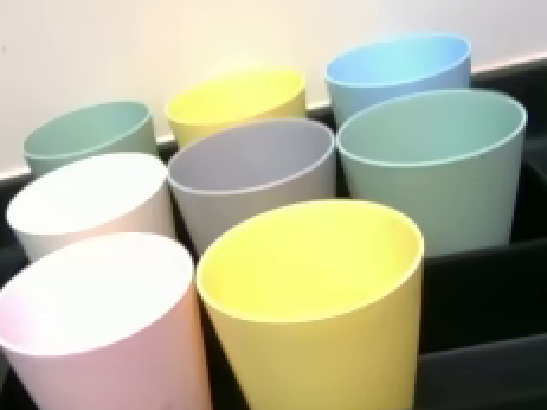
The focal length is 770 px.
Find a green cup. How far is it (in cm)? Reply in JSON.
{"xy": [98, 126], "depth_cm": 44.7}
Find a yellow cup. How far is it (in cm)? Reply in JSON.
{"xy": [309, 273], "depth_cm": 30.0}
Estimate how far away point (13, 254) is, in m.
0.510
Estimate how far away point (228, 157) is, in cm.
37.7
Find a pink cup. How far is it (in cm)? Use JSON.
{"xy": [93, 314], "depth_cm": 30.4}
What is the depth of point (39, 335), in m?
0.290
